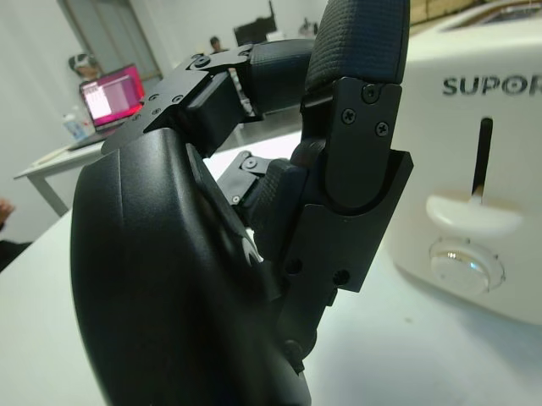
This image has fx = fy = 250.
### what depth is the round dial at (466, 262) at
0.132 meters

### Is pixel (434, 167) nearer to the camera than pixel (396, 286), or the other way round?
Pixel (434, 167)

### What is the depth value of pixel (487, 263)?
0.130 meters

### Quick one: depth of pixel (147, 35)?
3.060 meters

### Is the lever at (475, 211) farther from the camera than pixel (511, 97), or is it the other way around?
The lever at (475, 211)

### Could you estimate how far pixel (185, 48) is from the camera?
3.052 meters

### How far away does pixel (467, 179) sit from the point where this was shot?
0.122 meters

### Between the lever at (475, 211) and the round dial at (466, 262), how far is it?
0.028 meters

